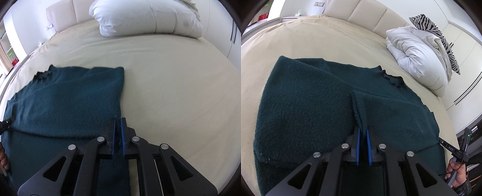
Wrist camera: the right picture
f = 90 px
**Camera-to-dark green knitted sweater at pixel <309, 105> range (mm)?**
about 92 mm

**Range to the cream-sheeted bed at pixel <316, 42> (mm)?**
about 199 mm

**How far off is the folded white duvet at pixel <414, 57> from whoever took this picture (mm)?**
about 398 mm

**Does the camera see the surface at <325, 98> from a shorter distance than the surface at <340, 42>?**
yes

**need distance the cream-sheeted bed at pixel <316, 42> to the folded white duvet at pixel <414, 57>
(Unit: mm)**
about 471 mm

